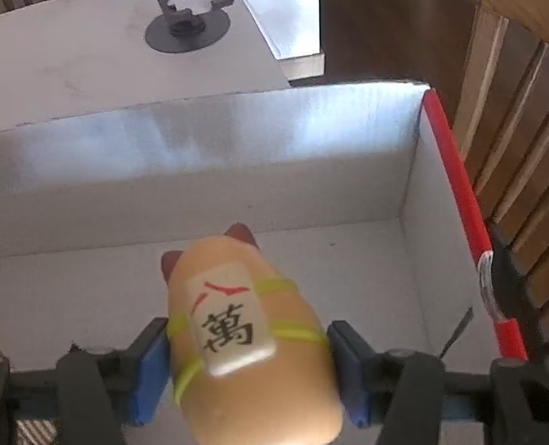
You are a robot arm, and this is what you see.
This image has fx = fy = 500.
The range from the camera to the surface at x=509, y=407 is 2.7 in.
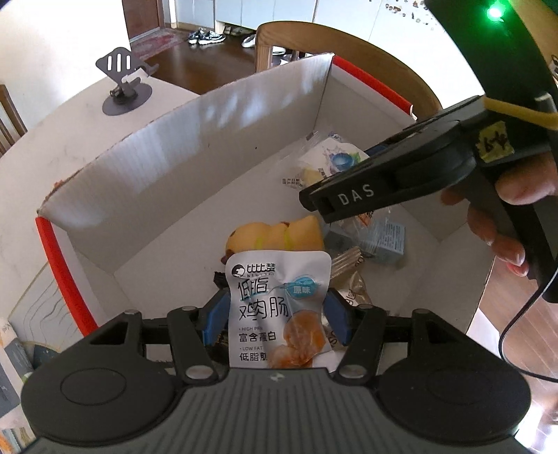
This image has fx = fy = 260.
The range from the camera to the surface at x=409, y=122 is 7.7 in.
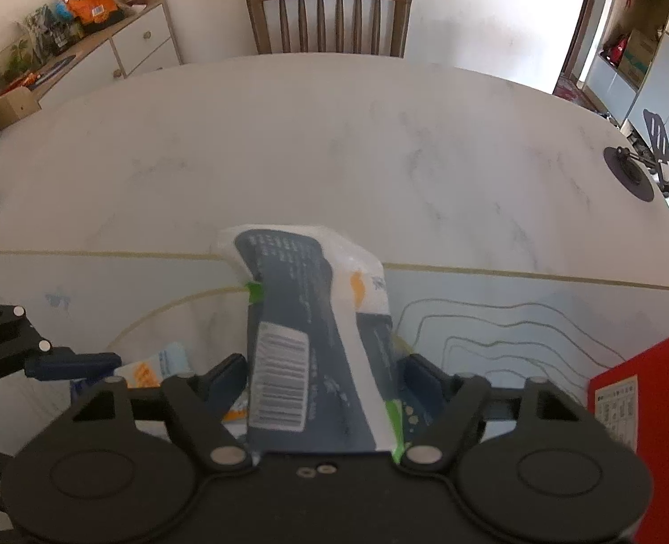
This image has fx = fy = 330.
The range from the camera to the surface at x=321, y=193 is 9.0 in.
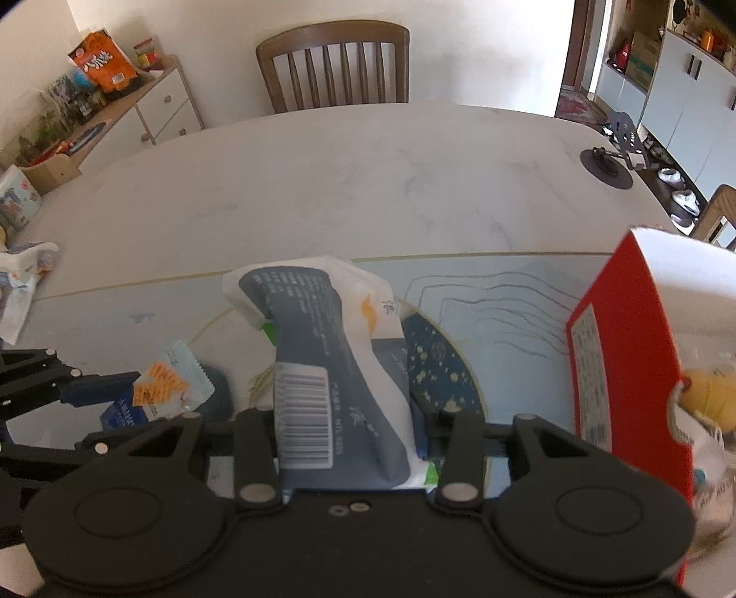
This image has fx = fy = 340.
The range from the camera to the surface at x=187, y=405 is 6.7 in.
